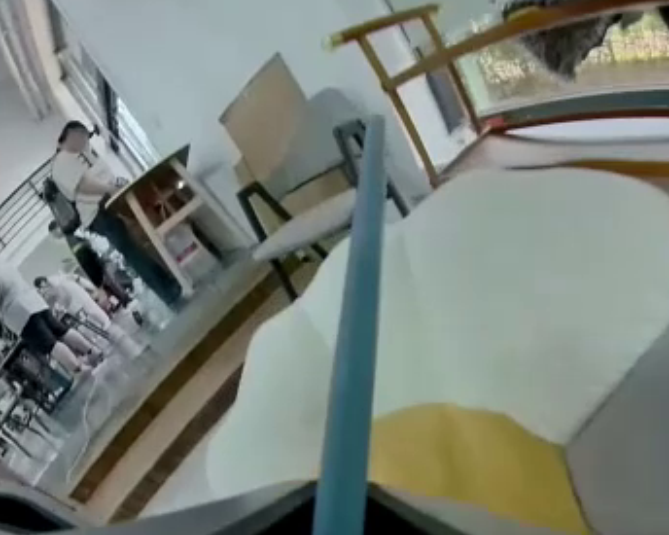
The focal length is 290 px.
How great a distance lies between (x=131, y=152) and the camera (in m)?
4.345

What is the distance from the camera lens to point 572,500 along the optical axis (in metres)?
0.223

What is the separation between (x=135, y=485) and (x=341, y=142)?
1453 mm

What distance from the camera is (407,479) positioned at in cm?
35.6

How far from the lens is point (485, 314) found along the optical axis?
0.412 metres

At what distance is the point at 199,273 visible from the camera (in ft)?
7.193

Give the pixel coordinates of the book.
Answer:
[345,388]

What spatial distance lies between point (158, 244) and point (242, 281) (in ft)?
1.862

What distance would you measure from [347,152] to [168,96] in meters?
1.773

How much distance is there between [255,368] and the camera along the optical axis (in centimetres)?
54.5

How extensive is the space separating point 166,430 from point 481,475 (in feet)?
4.196

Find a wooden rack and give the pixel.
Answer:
(642,57)

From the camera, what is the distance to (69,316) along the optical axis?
257.6cm

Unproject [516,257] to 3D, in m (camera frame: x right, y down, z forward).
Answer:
(0.254, -0.023, 0.379)

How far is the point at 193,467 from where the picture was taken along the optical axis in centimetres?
92.2

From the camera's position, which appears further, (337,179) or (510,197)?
(337,179)

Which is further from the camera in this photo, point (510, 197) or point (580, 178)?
point (510, 197)

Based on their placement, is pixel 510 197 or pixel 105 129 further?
pixel 105 129

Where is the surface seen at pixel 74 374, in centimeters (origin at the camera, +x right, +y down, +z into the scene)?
(-270.2, 94.3, 230.9)
